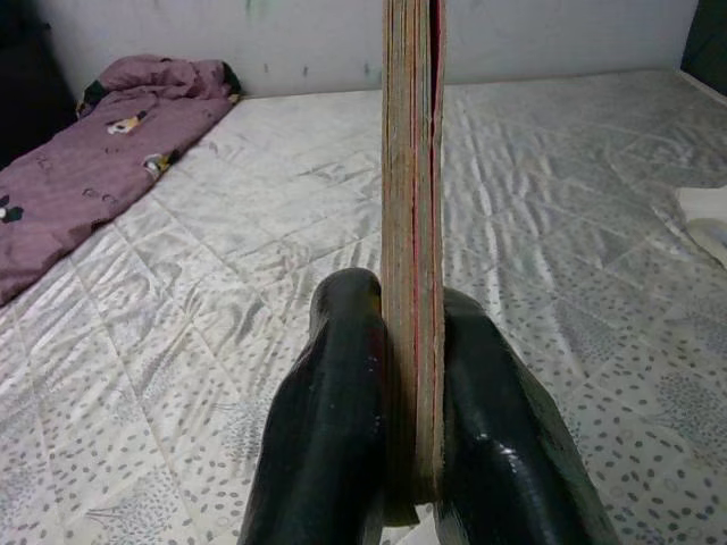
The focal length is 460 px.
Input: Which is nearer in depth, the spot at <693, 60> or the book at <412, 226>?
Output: the book at <412, 226>
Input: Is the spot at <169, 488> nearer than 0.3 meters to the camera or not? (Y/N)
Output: N
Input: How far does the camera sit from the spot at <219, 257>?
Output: 0.766 meters
